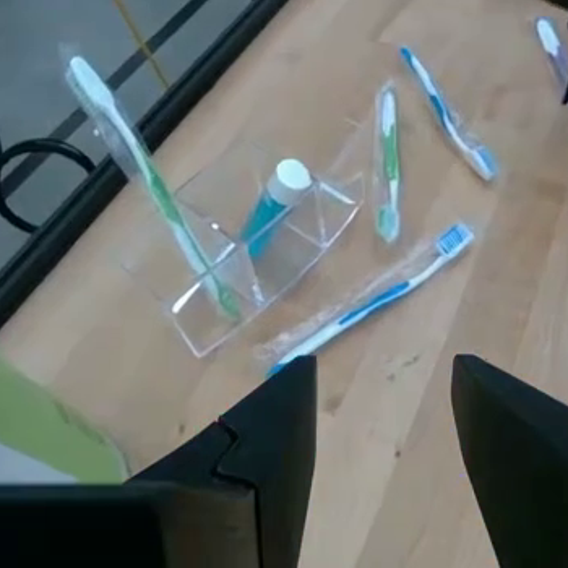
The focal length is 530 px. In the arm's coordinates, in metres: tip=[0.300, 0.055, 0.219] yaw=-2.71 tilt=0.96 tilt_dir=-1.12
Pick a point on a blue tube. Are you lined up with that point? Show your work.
Blue tube: at (270, 203)
Spot straight below the gripper: (364, 544)
Offset right in the picture: about -0.057 m
Offset up in the picture: about 0.188 m
Picture right, in the arm's axes = (cos(yaw), sin(yaw)) = (cos(-2.71), sin(-2.71)) = (-0.908, -0.418)
Picture up, in the arm's axes = (-sin(yaw), cos(yaw)) = (0.418, -0.908)
Move = offset right * picture right + offset up * picture up = -0.057 * (-0.908, -0.418) + 0.188 * (0.418, -0.908) = (0.130, -0.147) m
Goal = tip + move = (0.300, 0.055) + (0.130, -0.147) = (0.430, -0.092) m
Distance to move = sqrt(0.130^2 + (-0.147)^2) = 0.196 m
Lined up (within 0.02 m)? 0.196 >= 0.02, so no
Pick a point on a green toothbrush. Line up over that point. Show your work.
Green toothbrush: at (161, 195)
Spot straight below the gripper: (364, 544)
Offset right in the picture: about -0.123 m
Offset up in the picture: about 0.184 m
Picture right, in the arm's axes = (cos(yaw), sin(yaw)) = (cos(-2.71), sin(-2.71)) = (-0.908, -0.418)
Picture up, in the arm's axes = (-sin(yaw), cos(yaw)) = (0.418, -0.908)
Move = offset right * picture right + offset up * picture up = -0.123 * (-0.908, -0.418) + 0.184 * (0.418, -0.908) = (0.189, -0.116) m
Goal = tip + move = (0.300, 0.055) + (0.189, -0.116) = (0.489, -0.061) m
Distance to move = sqrt(0.189^2 + (-0.116)^2) = 0.222 m
Lined up to begin with (within 0.02 m)? 0.222 >= 0.02, so no
